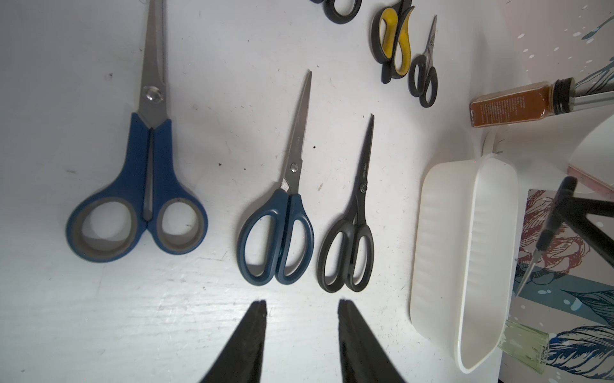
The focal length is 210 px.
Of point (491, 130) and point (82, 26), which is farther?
point (491, 130)

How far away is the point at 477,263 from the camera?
33.2 cm

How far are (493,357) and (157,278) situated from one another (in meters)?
0.736

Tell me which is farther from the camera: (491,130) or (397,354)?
(491,130)

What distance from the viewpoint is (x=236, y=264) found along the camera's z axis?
0.536 ft

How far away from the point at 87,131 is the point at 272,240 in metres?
0.127

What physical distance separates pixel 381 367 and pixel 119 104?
0.168 metres

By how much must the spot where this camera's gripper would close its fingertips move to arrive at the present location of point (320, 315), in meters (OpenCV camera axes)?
(0.017, 0.067, 0.116)

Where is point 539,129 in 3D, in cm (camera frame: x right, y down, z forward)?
(36.3, -8.4, 33.0)

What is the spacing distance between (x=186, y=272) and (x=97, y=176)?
0.074m

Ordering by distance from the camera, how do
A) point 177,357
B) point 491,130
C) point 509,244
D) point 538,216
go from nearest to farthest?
point 177,357, point 509,244, point 491,130, point 538,216

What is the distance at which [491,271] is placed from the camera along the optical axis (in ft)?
1.044

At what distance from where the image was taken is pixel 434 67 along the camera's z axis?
28.4 cm

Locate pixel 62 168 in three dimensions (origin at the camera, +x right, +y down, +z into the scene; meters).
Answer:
(-0.125, -0.009, 0.111)

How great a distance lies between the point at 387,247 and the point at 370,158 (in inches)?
4.13

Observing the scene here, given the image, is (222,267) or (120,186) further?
(222,267)

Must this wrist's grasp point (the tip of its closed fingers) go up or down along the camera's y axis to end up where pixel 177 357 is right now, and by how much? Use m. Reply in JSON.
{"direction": "down", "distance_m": 0.058}

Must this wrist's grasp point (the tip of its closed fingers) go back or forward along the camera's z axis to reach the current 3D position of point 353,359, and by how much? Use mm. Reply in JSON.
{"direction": "back", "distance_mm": 23}

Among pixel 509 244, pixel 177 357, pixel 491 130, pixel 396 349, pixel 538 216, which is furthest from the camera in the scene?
pixel 538 216

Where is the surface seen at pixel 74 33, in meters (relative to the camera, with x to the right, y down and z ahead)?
(-0.119, -0.075, 0.111)

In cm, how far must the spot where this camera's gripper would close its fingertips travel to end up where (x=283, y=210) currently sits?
8.5

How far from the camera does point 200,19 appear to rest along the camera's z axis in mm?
142

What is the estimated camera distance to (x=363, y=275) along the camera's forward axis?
0.770 ft

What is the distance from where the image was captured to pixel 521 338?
44.7cm

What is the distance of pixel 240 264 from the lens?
0.506 ft

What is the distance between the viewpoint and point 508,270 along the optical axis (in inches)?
12.05

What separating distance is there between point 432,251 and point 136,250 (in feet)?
0.932
